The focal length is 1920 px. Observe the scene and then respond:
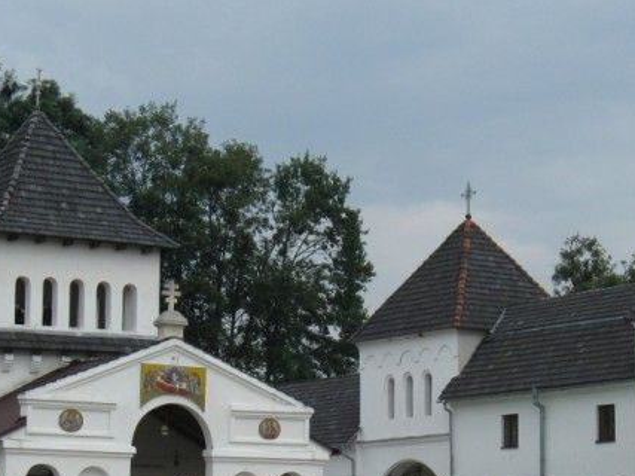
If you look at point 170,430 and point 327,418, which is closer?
point 170,430

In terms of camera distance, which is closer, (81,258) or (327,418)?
(81,258)

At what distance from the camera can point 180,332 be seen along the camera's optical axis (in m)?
49.9

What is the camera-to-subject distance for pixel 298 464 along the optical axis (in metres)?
49.5

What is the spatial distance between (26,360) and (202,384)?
6.01 metres

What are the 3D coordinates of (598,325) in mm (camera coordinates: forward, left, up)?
(54189, -7972, -2467)

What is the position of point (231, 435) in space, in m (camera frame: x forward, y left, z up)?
(48.85, 2.20, -5.02)

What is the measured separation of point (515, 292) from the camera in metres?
61.7

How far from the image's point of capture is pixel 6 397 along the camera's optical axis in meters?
50.6

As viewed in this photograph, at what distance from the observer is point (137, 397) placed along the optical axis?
47240 mm

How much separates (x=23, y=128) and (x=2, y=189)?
2872 mm

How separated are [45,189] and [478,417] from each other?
47.4ft

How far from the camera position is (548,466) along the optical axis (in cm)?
5402

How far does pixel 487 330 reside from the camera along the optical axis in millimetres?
59686

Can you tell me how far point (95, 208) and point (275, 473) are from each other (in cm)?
1016

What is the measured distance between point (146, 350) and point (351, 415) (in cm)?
1788

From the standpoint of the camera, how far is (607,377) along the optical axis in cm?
5151

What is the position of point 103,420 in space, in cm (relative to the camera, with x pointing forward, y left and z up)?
(4675, 521, -444)

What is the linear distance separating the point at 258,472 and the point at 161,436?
4606mm

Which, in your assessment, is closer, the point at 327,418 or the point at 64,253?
the point at 64,253

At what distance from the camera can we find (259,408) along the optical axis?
162 ft
